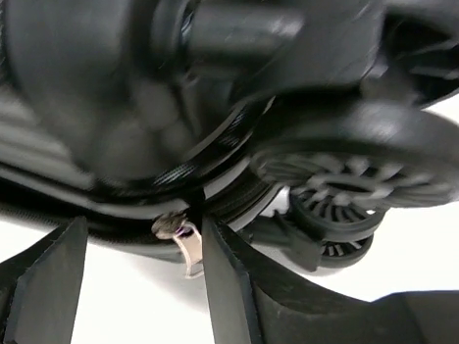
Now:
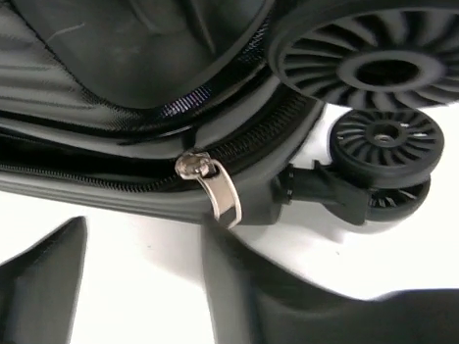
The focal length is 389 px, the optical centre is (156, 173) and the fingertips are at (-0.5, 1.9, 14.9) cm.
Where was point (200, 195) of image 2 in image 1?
[173, 248]
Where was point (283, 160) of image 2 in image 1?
[249, 220]
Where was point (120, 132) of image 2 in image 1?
[105, 195]
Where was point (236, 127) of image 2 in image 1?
[212, 195]
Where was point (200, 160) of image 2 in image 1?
[177, 223]
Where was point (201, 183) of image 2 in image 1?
[175, 241]
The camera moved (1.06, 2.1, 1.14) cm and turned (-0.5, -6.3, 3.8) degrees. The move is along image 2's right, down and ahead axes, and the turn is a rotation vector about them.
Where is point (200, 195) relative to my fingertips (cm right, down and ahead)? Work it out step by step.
In image 1: (173, 248)
Lens distortion: small
Without the rotation = (173, 248) rotated by (0.5, 6.3, -3.8) degrees = (221, 243)
Shift in y = 243 - 195 = 48 px
Pixels from centre = 243 - 173 = 70 px
Depth = (focal length * move down - pixels from centre * move ahead) / shift = (389 * 2.1 - 70 * 1.14) / 48 = (816.9 - 79.8) / 48 = 737.1 / 48 = 15.4 cm
Right of the camera = (x - centre x) * depth / focal length = (200 - 156) * 15.4 / 389 = 1.7 cm
Down from the camera = (y - centre y) * depth / focal length = (195 - 173) * 15.4 / 389 = 0.9 cm
Offset = (right, down, depth) - fingertips = (1.7, 0.9, 15.4) - (-0.5, 1.9, 14.9) = (2.2, -1.0, 0.5) cm
Between the fingers? maybe
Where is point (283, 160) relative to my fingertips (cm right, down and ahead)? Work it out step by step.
In image 1: (249, 220)
Lens distortion: small
Without the rotation = (249, 220) rotated by (0.5, 6.3, -3.8) degrees = (298, 210)
Shift in y = 210 - 160 = 50 px
Pixels from centre = 210 - 173 = 37 px
Depth = (focal length * move down - pixels from centre * move ahead) / shift = (389 * 2.1 - 37 * 1.14) / 50 = (816.9 - 42.18) / 50 = 774.72 / 50 = 15.5 cm
Right of the camera = (x - centre x) * depth / focal length = (283 - 156) * 15.5 / 389 = 5.1 cm
Down from the camera = (y - centre y) * depth / focal length = (160 - 173) * 15.5 / 389 = -0.5 cm
Offset = (right, down, depth) - fingertips = (5.1, -0.5, 15.5) - (-0.5, 1.9, 14.9) = (5.6, -2.4, 0.6) cm
Between the fingers? no
